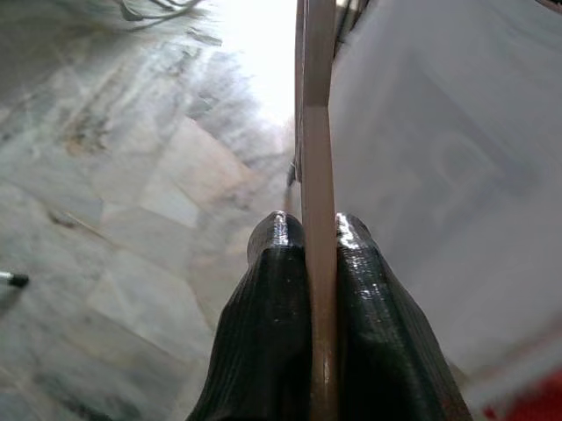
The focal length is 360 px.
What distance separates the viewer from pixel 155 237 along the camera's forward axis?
88.0 centimetres

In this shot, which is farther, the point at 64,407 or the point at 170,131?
the point at 170,131

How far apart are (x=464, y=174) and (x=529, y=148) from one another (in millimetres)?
75

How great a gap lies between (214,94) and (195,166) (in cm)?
36.6

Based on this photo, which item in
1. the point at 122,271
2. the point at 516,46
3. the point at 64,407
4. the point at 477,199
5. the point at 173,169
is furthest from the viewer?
the point at 173,169

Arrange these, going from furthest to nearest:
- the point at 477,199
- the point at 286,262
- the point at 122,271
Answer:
the point at 122,271 → the point at 477,199 → the point at 286,262

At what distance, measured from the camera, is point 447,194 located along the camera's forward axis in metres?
0.445

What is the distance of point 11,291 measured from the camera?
2.564 ft

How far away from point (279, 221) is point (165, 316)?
787 mm

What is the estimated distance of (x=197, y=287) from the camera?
0.828 m

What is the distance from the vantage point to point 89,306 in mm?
783

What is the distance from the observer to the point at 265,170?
1.066m

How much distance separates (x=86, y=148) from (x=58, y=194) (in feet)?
0.562

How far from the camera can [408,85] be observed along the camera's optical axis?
17.91 inches

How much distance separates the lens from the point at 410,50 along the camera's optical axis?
1.450ft

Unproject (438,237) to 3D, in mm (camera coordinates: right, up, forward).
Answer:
(207, -39, 472)

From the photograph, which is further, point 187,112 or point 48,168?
point 187,112

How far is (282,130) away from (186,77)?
423mm

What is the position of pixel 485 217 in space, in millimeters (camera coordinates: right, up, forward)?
(235, -11, 412)

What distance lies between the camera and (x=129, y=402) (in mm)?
697

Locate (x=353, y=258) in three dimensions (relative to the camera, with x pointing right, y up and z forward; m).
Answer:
(0.014, -0.010, 0.068)

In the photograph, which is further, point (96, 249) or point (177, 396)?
point (96, 249)

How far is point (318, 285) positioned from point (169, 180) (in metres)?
0.979
